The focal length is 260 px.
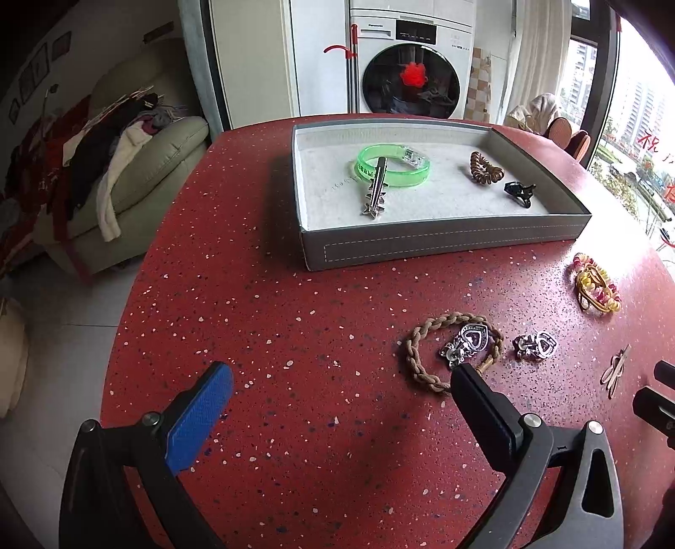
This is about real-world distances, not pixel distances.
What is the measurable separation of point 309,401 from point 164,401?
0.092 m

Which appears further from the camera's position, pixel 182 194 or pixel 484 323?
pixel 182 194

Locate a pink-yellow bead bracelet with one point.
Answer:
(597, 287)

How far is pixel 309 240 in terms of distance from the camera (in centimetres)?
14.8

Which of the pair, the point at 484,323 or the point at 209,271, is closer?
the point at 484,323

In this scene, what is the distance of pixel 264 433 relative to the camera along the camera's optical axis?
4.50 inches

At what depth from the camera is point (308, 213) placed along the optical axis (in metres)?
0.209

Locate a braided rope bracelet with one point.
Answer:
[422,342]

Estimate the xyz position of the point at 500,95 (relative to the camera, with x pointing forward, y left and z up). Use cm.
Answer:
(100.0, -94.8, 114.8)

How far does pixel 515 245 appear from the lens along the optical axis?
0.185 m

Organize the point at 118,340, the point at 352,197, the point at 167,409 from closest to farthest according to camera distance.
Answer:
the point at 167,409 < the point at 118,340 < the point at 352,197

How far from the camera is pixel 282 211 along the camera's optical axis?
0.218 metres

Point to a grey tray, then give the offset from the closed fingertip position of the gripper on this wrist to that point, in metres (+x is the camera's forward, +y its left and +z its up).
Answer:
[443,245], offset (0.040, -0.072, 0.065)

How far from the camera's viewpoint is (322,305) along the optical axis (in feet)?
0.519

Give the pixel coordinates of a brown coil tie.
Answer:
[485,167]

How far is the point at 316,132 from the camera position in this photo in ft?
0.903

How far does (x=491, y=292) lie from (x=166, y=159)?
873 mm

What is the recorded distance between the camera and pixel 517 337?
13.4 cm

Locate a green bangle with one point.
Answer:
[392, 167]

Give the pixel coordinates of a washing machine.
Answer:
(409, 63)

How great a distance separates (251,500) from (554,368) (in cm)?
19.2

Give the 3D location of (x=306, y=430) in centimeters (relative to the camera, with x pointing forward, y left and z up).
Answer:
(11.5, 1.7, -7.0)

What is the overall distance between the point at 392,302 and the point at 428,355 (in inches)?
1.58
